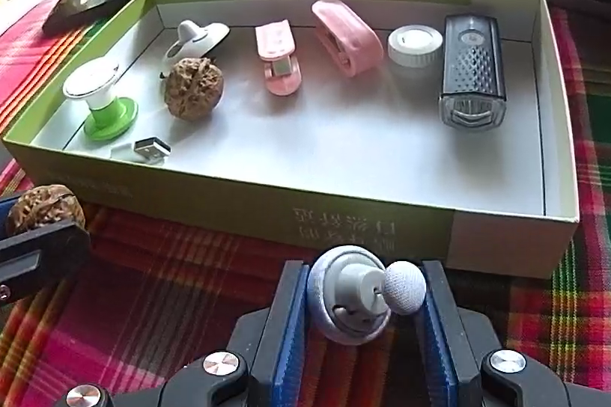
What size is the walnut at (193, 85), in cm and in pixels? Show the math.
True size ≈ 2.9 cm
Edge pixels: (193, 58), (193, 120)
Size in the image = 120 − 58 = 62 px
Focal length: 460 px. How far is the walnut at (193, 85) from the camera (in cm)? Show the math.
Depth = focal length × true size / size in the image = 460 × 2.9 / 62 = 21.5 cm
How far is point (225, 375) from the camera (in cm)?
7.6
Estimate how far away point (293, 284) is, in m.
0.11
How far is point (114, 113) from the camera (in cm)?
21.6
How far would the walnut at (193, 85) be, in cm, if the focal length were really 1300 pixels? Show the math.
Depth = focal length × true size / size in the image = 1300 × 2.9 / 62 = 60.8 cm
